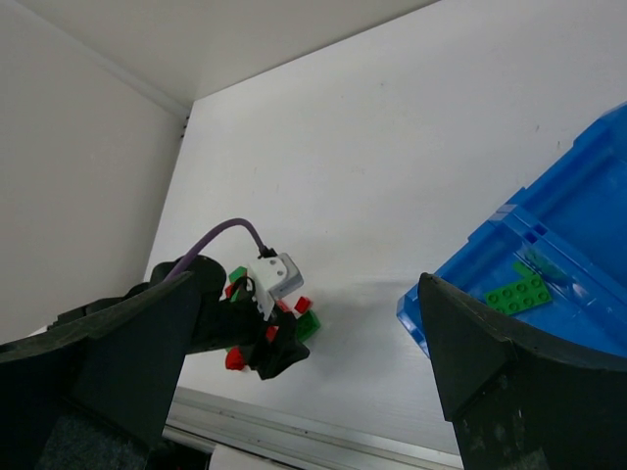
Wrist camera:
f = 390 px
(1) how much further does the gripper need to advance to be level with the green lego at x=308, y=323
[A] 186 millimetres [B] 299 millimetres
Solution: [A]
